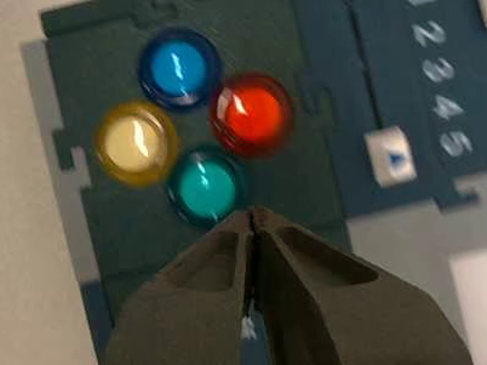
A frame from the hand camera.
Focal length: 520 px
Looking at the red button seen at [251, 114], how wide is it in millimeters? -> 30 millimeters
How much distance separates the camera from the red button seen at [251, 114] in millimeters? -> 199 millimeters
